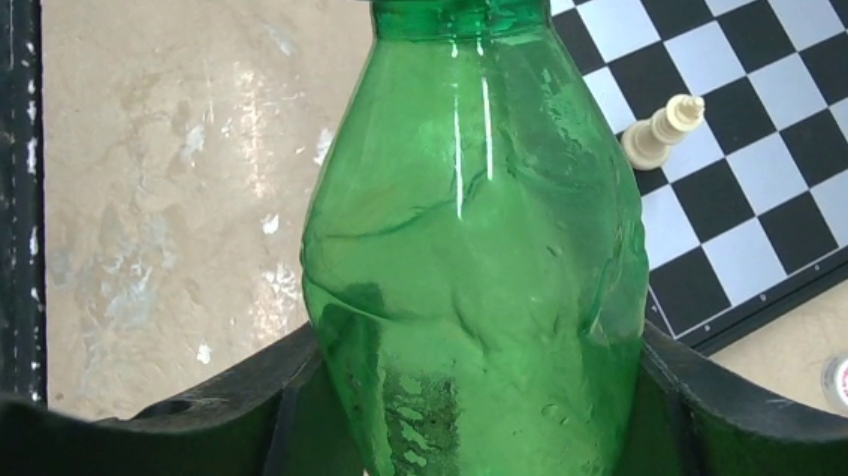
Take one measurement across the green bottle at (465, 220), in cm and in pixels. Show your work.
Physical size ≈ 5.3 cm
Edges: (305, 220), (642, 220)
Size in pixels = 642 − 305 = 337 px
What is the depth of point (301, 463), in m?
0.086
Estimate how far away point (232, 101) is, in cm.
30.6
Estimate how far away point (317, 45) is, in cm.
31.7
